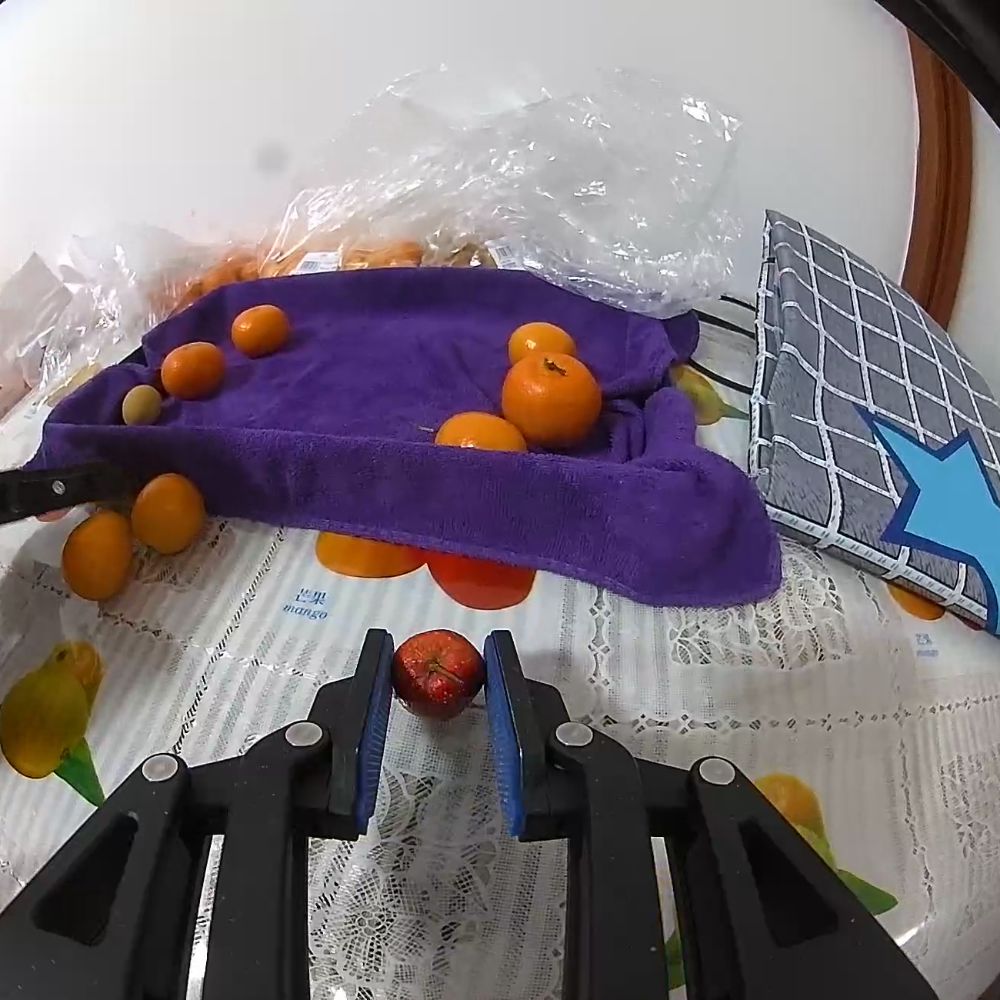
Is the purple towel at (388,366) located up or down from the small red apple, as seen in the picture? Up
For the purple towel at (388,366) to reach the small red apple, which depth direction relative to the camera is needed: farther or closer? Closer
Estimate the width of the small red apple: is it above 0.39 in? Yes
